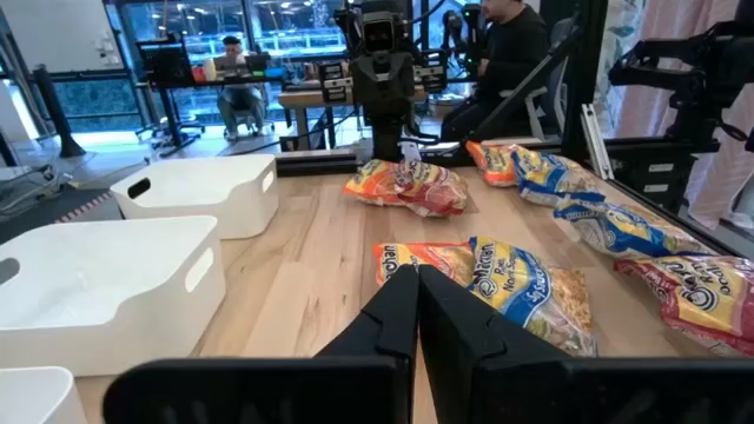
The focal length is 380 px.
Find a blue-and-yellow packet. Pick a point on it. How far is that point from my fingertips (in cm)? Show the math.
Where the fingertips would meet: at (416, 282), depth ≈ 11.0 cm
Blue-and-yellow packet: at (554, 180), depth ≈ 56.9 cm
Ahead = object depth − fingertip depth = 56.9 − 11.0 = 45.9 cm
Right of the fingertips ≈ 25.0 cm
Down from the fingertips ≈ -7.1 cm
Total distance = √(ahead² + right² + down²) = √(45.9² + 25.0² + (-7.1)²) = 52.7 cm
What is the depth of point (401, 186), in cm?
57.7
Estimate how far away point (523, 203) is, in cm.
57.9
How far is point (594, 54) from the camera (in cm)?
72.5
